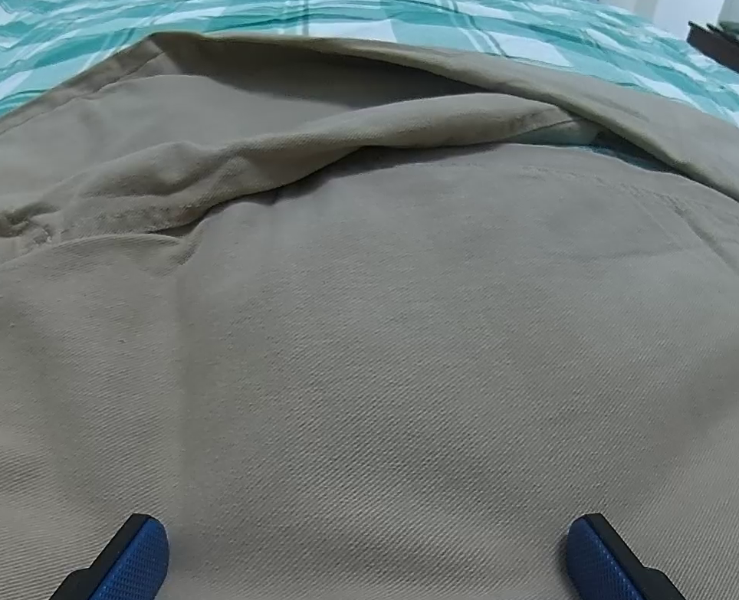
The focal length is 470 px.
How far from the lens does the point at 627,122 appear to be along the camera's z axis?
0.231m

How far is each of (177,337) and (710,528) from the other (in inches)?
6.34

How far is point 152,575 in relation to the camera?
8.3 centimetres

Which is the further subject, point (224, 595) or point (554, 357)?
point (554, 357)

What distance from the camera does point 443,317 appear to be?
0.137 m

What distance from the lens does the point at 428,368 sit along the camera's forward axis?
4.86 inches

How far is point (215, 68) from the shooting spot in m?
0.274

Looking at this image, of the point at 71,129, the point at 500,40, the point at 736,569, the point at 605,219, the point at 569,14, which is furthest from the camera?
the point at 569,14

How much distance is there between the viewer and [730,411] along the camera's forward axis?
117 mm

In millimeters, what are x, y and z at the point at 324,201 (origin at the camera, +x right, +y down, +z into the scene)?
(-17, -37, 175)

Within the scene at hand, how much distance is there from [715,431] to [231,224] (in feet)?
0.581

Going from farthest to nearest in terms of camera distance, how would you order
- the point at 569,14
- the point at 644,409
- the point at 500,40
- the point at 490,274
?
1. the point at 569,14
2. the point at 500,40
3. the point at 490,274
4. the point at 644,409

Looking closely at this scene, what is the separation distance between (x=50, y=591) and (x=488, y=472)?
11.1 cm

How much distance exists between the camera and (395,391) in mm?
117

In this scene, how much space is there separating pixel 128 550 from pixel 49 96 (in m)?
0.327

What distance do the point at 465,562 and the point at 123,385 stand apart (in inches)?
3.98

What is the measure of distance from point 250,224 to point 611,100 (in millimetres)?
229

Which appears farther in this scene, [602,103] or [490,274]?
[602,103]

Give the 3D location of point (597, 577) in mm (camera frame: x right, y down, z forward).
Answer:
(49, 56, 78)

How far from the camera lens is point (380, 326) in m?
0.132

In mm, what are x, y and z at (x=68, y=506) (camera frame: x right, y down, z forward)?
(-77, 49, 94)

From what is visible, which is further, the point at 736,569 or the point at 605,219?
the point at 605,219

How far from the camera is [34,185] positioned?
199mm
